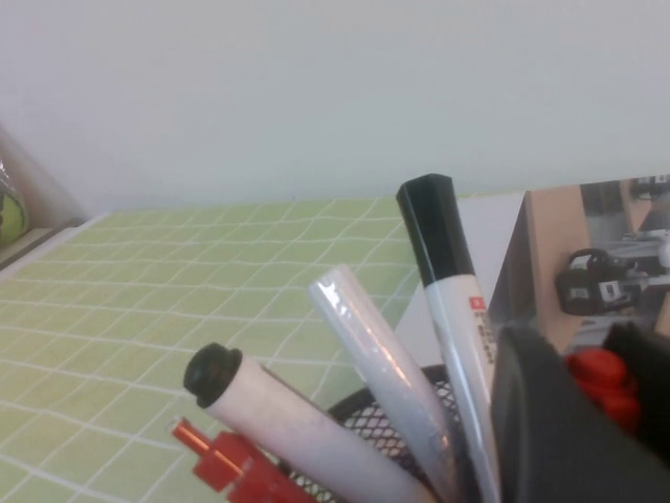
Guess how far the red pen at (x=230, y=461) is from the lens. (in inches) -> Close to 5.2 in.
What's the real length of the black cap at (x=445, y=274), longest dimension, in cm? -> It's about 2.8 cm long.
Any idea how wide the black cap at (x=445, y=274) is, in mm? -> 14 mm, roughly.
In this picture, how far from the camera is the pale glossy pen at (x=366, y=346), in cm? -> About 14.6 cm.
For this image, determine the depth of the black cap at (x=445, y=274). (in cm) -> Depth: 16.3 cm.
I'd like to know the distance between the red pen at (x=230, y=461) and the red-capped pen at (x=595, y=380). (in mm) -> About 76 mm apart.
